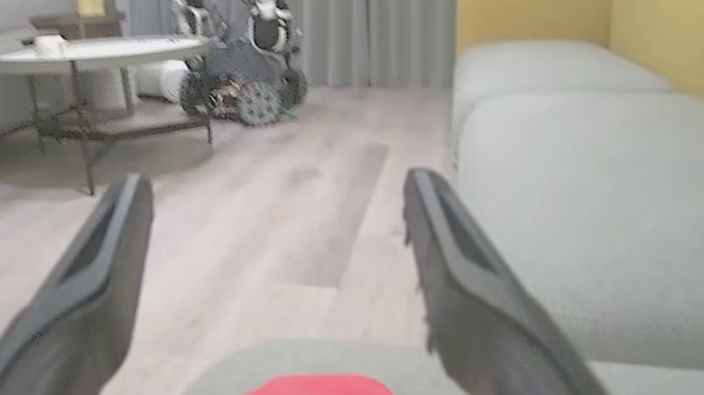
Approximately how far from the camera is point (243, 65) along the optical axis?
3052mm

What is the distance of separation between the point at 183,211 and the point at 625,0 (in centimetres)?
180.9

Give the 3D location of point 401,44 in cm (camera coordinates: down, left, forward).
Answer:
(-91.1, -29.0, 377.2)

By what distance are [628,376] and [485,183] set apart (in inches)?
22.67

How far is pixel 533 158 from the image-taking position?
42.49 inches

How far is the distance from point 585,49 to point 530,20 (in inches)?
19.05

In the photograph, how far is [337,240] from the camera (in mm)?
1671

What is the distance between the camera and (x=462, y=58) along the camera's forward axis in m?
2.66

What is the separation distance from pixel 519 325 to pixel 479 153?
1198 mm

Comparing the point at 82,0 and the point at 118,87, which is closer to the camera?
the point at 82,0

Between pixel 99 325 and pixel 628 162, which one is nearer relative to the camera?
pixel 99 325

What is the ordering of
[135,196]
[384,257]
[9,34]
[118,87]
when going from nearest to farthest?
[135,196]
[384,257]
[9,34]
[118,87]

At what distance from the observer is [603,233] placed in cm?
77.7

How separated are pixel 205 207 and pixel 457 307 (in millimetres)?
1862

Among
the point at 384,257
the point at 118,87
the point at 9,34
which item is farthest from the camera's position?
the point at 118,87

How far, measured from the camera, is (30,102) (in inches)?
96.77

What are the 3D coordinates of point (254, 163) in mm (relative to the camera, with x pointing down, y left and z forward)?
(-126, 363, 2345)

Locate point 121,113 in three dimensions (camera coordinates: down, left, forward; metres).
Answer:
(-0.434, 1.196, 3.163)

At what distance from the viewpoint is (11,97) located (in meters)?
2.34

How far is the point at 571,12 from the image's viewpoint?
2.73m

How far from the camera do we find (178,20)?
11.620 feet

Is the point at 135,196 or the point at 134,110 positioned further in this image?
the point at 134,110

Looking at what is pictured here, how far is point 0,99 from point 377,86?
220.4cm
